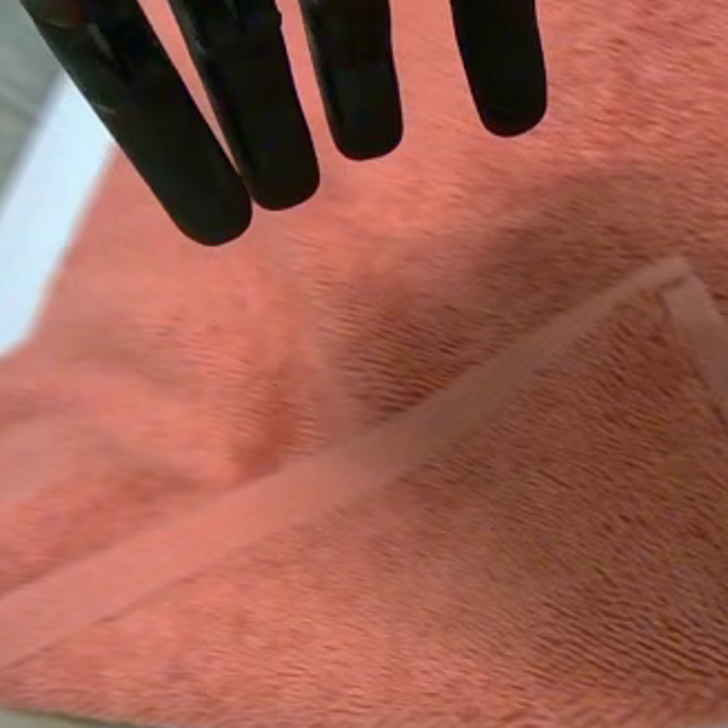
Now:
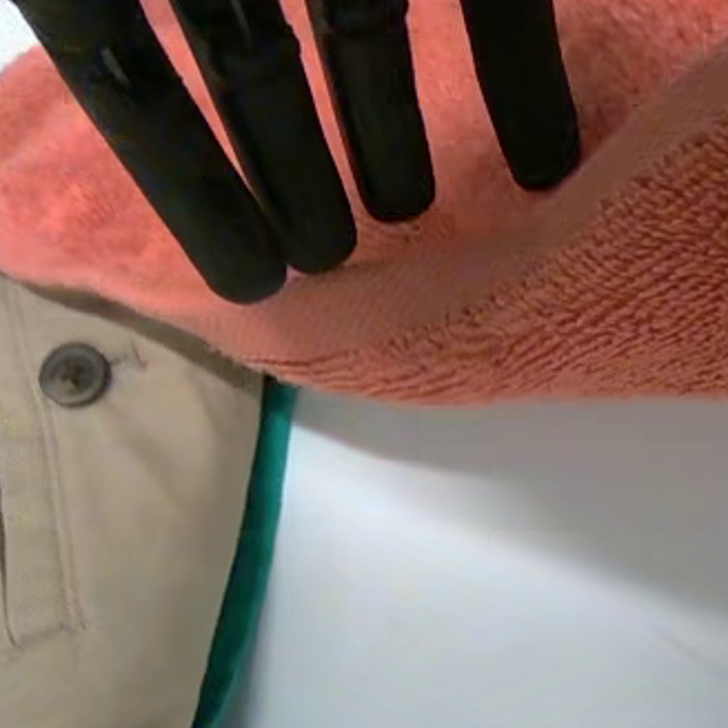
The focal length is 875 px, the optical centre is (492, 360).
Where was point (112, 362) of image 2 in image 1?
out of view
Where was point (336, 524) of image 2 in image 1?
out of view
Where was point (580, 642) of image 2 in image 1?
out of view
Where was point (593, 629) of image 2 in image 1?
out of view
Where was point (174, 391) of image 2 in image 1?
out of view
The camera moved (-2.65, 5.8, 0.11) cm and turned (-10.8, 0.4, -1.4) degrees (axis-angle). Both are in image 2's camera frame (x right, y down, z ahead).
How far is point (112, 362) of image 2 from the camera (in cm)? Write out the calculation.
Match in image 1: out of view, so can't triangulate
Estimated depth: about 20.5 cm
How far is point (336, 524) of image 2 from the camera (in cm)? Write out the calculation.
Match in image 1: out of view, so can't triangulate
Estimated depth: about 19.6 cm
